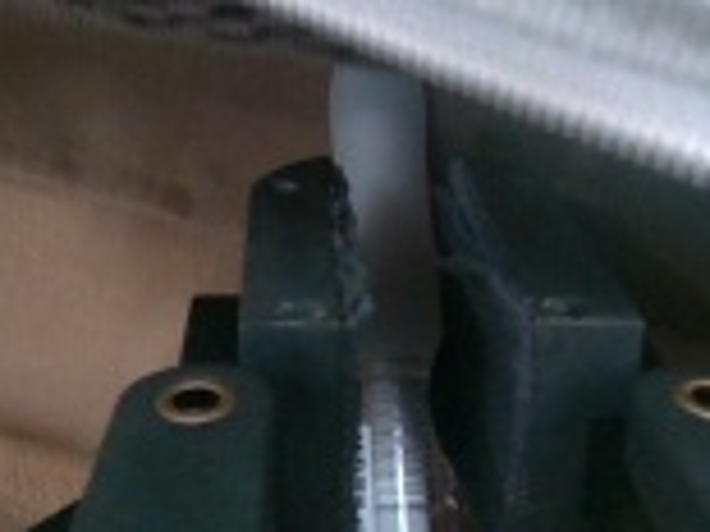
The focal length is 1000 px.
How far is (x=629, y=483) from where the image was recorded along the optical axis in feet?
0.232

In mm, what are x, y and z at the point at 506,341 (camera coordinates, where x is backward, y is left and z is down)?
(-75, -11, 5)

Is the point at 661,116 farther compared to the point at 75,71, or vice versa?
the point at 75,71

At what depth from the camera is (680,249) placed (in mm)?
99

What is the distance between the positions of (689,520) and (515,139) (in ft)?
0.151

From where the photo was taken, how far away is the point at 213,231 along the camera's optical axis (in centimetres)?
12.1

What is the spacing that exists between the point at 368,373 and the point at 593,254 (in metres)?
0.023

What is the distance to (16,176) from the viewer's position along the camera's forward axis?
12.4 centimetres

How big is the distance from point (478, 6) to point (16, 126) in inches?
3.26

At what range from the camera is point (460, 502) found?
8.6 centimetres

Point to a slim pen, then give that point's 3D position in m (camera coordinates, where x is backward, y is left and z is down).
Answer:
(391, 506), at (-0.085, -0.003, 0.020)

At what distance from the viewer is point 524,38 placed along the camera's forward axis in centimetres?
6.0

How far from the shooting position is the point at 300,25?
2.44 inches

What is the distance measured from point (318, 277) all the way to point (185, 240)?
4.8 centimetres

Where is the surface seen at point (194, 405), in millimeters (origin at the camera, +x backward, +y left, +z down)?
(-71, 11, 10)

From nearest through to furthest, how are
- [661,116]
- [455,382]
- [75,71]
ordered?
1. [661,116]
2. [455,382]
3. [75,71]

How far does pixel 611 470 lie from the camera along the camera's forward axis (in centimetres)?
7.3
